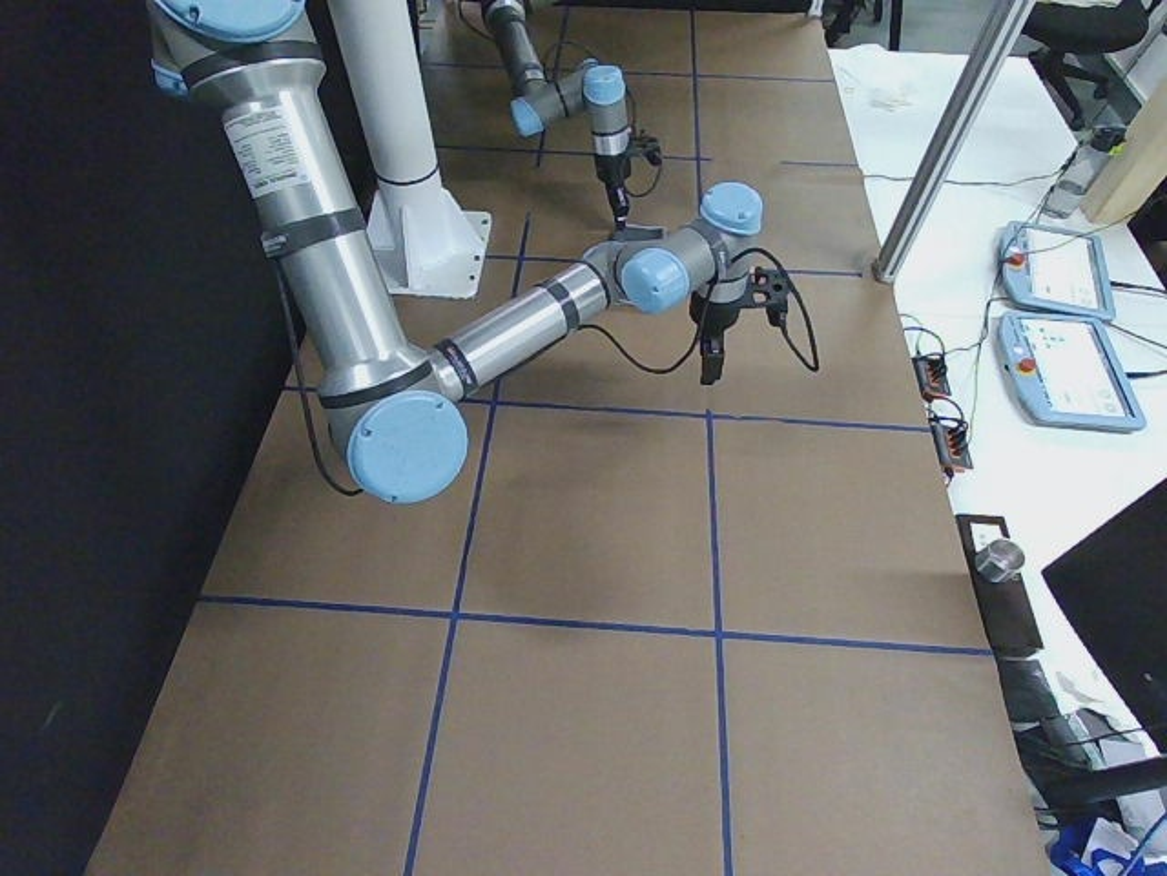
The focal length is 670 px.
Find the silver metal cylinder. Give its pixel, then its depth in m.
(1001, 559), 1.094 m
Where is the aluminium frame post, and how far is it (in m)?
(958, 130), 1.142 m
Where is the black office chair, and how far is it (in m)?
(1071, 42), 3.063 m
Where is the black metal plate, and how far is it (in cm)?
(1011, 623), 105.5 cm
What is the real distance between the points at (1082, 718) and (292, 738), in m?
1.16
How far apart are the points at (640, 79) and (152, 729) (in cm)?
188.2
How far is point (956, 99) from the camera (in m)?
1.13
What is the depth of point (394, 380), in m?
0.64
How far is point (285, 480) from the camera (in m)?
1.15
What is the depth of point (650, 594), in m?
1.04
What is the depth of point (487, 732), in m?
0.93
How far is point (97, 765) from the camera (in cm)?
98.7
